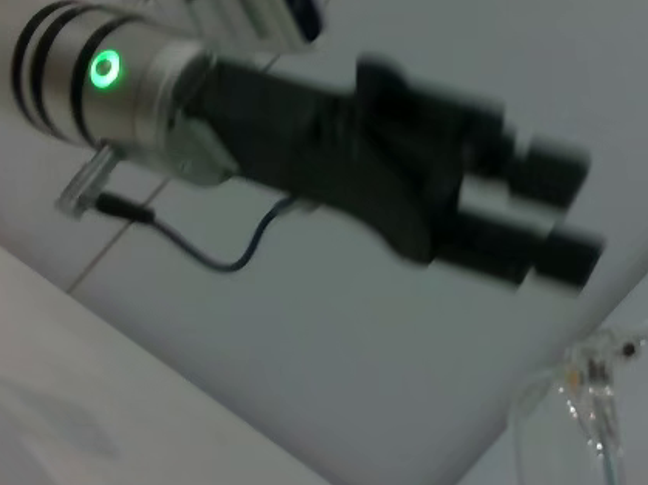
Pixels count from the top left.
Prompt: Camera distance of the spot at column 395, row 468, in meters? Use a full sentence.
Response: Along the camera's viewing axis, the spot at column 395, row 468 is 0.822 m out.

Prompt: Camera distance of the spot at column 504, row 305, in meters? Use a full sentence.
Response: Along the camera's viewing axis, the spot at column 504, row 305 is 0.802 m out.

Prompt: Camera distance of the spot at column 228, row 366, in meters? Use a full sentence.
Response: Along the camera's viewing axis, the spot at column 228, row 366 is 0.770 m out.

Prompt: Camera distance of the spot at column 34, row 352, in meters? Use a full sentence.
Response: Along the camera's viewing axis, the spot at column 34, row 352 is 0.598 m out.

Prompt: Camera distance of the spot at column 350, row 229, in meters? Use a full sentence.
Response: Along the camera's viewing axis, the spot at column 350, row 229 is 0.758 m out.

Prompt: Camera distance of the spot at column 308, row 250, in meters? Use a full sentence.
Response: Along the camera's viewing axis, the spot at column 308, row 250 is 0.757 m out.

